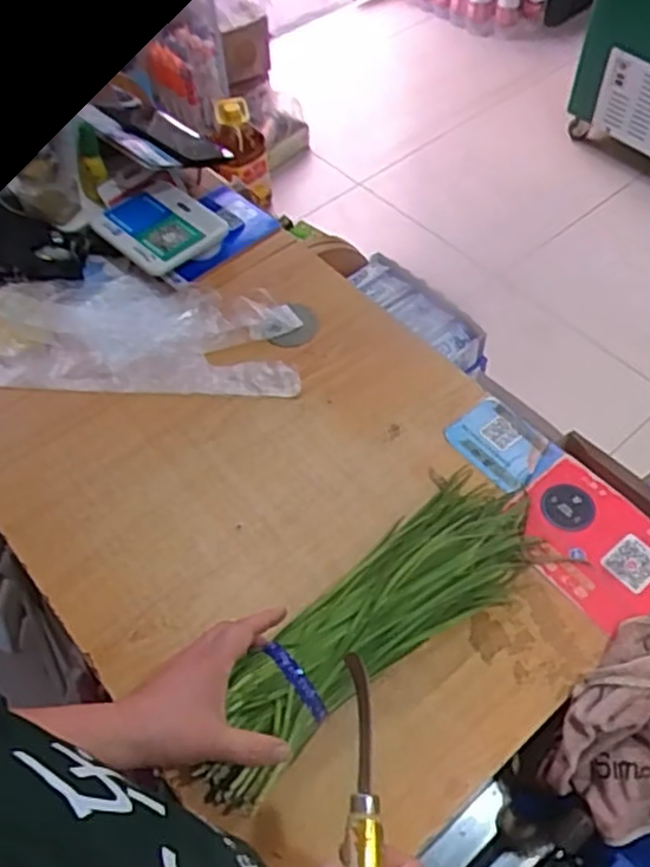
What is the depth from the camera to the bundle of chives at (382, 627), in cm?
62.8
